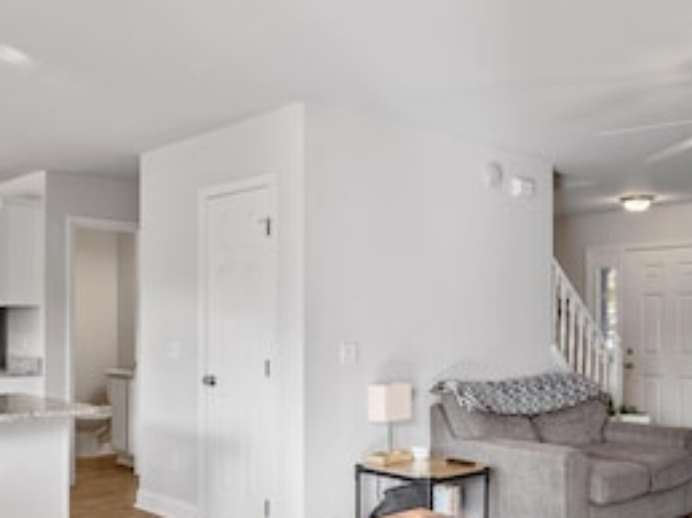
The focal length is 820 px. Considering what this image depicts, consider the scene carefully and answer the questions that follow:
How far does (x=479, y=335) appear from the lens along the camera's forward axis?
5320mm

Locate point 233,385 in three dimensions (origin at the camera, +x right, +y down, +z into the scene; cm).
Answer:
(-66, 74, 462)

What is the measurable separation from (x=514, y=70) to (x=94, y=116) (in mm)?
2227

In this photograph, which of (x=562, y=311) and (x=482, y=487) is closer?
(x=482, y=487)

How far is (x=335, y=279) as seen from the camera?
4397mm

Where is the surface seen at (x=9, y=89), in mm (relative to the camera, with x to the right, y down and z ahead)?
(-1658, -825, 3945)

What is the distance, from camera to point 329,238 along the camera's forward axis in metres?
4.38

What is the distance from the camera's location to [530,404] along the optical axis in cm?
504

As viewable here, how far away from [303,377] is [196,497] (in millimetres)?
1257

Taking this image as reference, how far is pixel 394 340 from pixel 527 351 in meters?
1.40

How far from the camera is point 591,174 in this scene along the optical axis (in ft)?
21.0

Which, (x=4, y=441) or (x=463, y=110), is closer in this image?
(x=4, y=441)

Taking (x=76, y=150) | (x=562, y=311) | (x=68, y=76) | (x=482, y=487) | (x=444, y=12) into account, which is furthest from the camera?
(x=562, y=311)

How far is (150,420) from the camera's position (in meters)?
5.29

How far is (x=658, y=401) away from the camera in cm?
793

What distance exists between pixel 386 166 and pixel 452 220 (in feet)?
2.26

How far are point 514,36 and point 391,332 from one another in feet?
6.27

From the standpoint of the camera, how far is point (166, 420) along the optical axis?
5.14 m

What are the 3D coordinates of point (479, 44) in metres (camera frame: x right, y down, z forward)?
(0.53, -0.87, 3.46)

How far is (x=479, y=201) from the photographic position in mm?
5383

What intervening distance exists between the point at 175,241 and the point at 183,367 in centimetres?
80

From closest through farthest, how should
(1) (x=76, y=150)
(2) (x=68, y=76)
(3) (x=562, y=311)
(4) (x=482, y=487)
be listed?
(2) (x=68, y=76) → (4) (x=482, y=487) → (1) (x=76, y=150) → (3) (x=562, y=311)
